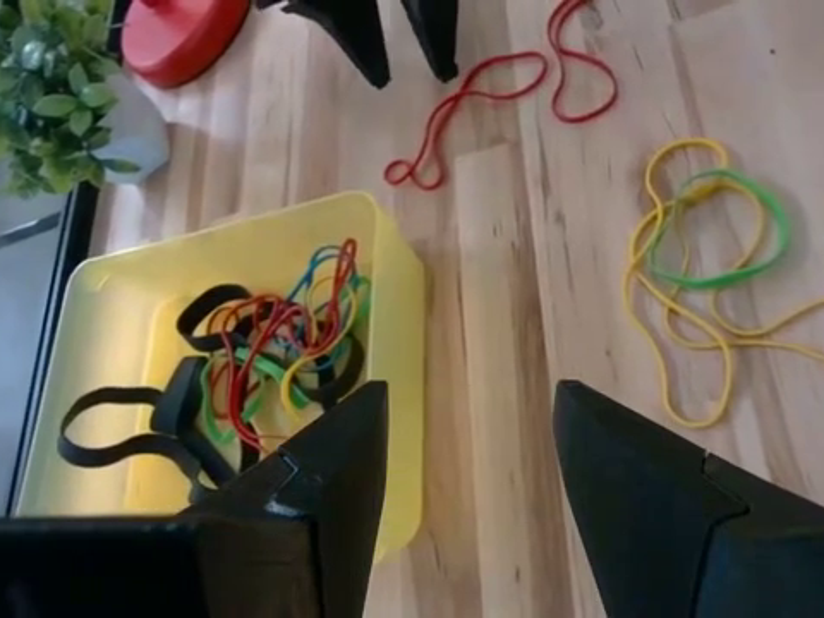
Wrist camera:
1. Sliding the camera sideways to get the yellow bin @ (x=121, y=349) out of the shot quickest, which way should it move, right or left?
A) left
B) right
B) right
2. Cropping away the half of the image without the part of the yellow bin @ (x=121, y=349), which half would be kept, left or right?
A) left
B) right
A) left
